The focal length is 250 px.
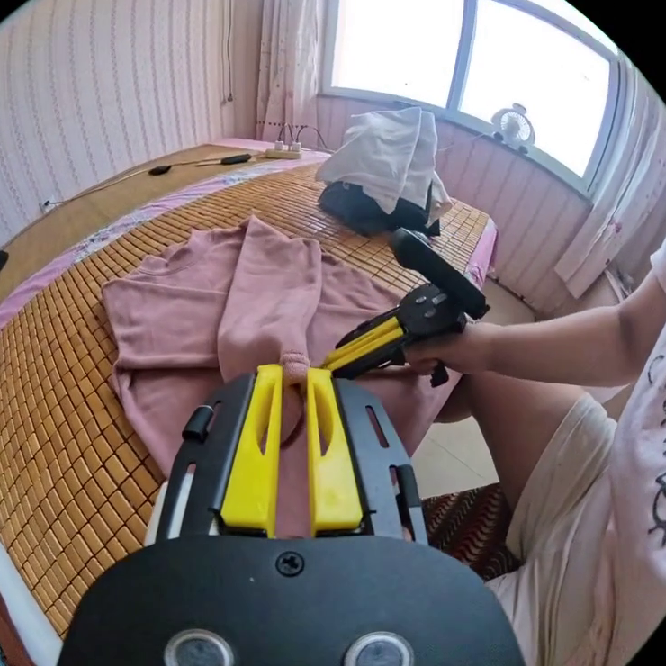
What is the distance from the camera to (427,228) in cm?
74.8

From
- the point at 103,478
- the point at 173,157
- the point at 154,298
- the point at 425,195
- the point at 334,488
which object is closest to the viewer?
the point at 334,488

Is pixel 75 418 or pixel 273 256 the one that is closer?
pixel 75 418

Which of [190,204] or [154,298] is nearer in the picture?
[154,298]

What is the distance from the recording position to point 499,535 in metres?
0.29

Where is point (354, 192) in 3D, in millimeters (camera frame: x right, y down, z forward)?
(69, -408, 686)

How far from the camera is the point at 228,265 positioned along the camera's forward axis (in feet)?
1.71

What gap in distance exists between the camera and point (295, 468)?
0.934 ft

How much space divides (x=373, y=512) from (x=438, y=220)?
0.89 meters

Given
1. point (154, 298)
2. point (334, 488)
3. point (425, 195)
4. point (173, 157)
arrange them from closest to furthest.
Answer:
1. point (334, 488)
2. point (154, 298)
3. point (425, 195)
4. point (173, 157)

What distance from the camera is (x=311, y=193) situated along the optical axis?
883 millimetres

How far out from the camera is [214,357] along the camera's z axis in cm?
35.9

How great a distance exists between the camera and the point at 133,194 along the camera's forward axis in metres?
0.85

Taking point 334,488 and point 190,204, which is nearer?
point 334,488

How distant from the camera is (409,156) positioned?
630mm

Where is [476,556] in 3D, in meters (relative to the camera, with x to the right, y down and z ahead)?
(0.261, 0.358, 0.284)

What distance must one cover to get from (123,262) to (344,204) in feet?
2.13

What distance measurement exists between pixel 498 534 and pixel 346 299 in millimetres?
517

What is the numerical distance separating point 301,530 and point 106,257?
822 millimetres

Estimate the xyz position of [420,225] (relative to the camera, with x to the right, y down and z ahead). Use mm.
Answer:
(271, -330, 730)

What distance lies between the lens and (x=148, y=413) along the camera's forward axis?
0.933ft

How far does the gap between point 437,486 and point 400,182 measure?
102.8cm

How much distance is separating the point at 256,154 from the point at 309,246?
46.20 inches
